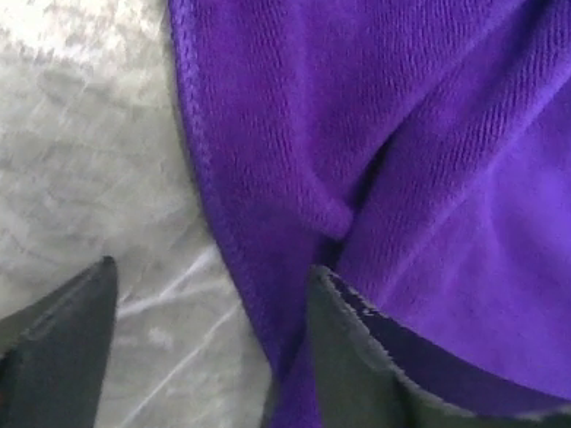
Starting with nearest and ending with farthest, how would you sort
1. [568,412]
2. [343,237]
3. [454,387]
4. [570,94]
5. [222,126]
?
[568,412]
[454,387]
[222,126]
[343,237]
[570,94]

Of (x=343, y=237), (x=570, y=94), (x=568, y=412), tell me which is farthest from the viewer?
(x=570, y=94)

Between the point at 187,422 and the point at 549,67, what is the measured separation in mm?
145

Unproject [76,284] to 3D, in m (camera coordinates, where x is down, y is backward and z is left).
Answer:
(0.015, -0.122, 0.046)

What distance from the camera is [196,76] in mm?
139

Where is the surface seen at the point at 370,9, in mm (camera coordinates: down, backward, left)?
(-55, -155, -22)

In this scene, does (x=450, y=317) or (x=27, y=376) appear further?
(x=450, y=317)

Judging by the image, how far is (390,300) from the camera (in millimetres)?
168

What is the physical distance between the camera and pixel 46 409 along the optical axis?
0.095 metres

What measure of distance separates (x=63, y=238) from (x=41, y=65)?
0.043 metres

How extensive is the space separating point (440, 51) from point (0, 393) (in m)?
0.131

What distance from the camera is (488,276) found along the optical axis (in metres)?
0.197

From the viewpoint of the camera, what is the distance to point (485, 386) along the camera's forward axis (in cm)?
7.7

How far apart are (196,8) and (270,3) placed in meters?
0.020

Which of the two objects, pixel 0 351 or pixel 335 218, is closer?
pixel 0 351

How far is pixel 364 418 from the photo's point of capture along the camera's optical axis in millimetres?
89

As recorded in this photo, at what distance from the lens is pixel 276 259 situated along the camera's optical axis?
16.5 cm

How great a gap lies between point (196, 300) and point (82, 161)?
5.3 cm

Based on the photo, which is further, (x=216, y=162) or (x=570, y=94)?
(x=570, y=94)

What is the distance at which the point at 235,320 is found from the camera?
0.174m

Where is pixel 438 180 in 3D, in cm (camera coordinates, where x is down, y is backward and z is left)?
(-0.9, -15.5, -4.0)

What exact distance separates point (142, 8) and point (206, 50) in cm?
1.8

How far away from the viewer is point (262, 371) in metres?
0.185
